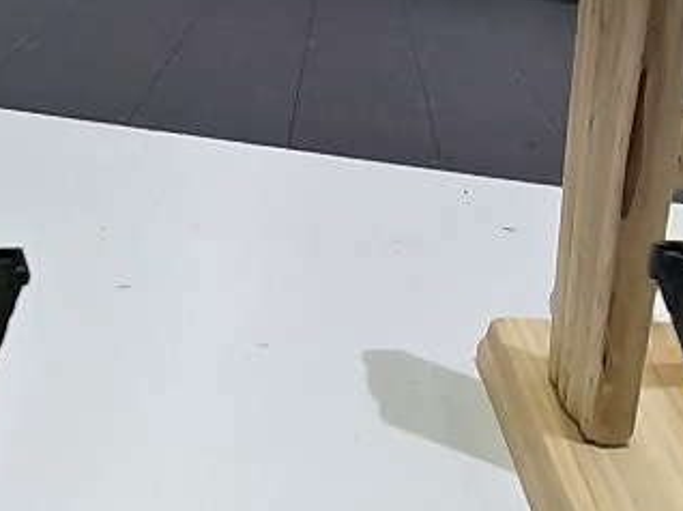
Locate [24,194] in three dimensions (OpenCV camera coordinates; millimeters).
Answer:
(-177, -34, 377)

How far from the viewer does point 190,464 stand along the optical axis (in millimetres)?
248

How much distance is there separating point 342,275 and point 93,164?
176 millimetres

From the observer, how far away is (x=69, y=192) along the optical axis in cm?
38.4

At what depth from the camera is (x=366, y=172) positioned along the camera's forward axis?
0.444 m

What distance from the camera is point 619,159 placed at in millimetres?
199

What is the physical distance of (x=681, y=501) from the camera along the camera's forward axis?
0.751 feet

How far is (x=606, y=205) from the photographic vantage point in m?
0.207

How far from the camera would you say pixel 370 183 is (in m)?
0.435

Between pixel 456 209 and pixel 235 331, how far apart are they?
0.595ft

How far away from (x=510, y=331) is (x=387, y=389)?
6.1 centimetres

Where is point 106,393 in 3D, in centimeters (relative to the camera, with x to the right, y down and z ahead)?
(-9.5, 5.6, 27.1)

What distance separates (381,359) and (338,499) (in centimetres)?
7.8

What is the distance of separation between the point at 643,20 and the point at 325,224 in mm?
236

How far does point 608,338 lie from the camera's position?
8.75 inches

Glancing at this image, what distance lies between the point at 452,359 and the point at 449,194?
0.157 m

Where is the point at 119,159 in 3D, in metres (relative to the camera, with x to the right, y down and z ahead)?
(-0.139, -0.060, 0.417)

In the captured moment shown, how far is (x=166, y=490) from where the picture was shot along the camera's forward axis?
23.7cm
